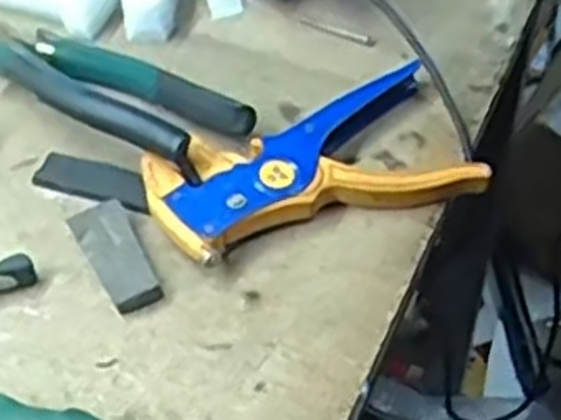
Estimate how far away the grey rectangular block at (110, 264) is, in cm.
47.9
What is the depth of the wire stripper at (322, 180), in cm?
50.7
